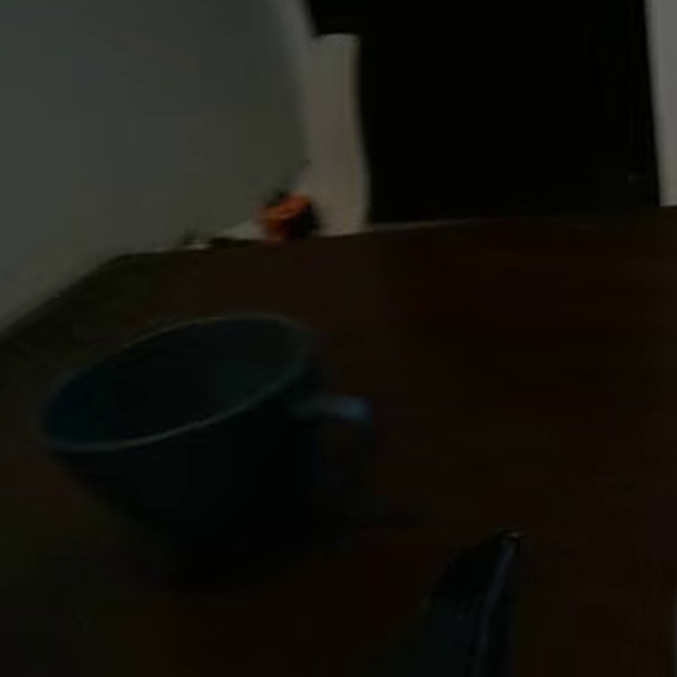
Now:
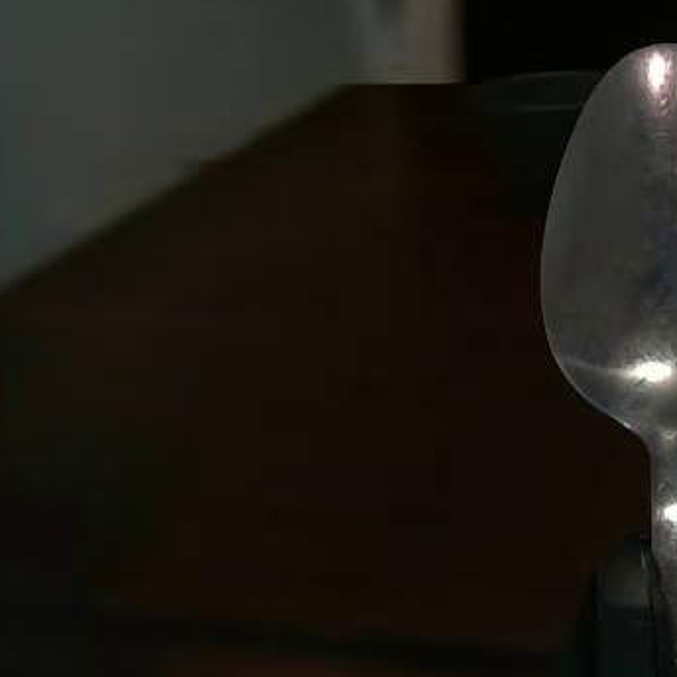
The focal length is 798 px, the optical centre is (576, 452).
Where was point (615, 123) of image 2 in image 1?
moved
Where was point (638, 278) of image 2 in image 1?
moved
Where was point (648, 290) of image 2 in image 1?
moved
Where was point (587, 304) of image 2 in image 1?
moved
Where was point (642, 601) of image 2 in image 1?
on the gripper
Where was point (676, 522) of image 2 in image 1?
moved
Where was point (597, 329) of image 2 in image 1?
moved
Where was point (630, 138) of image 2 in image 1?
moved
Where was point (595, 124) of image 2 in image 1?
moved
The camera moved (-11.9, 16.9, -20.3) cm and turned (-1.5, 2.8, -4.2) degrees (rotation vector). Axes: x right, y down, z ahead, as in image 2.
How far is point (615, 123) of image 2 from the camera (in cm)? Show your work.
Same point in image 1: it moved, so can't triangulate
Estimated depth ≈ 12.5 cm
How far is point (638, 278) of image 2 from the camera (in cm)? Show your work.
Same point in image 1: it moved, so can't triangulate
Estimated depth ≈ 12.2 cm
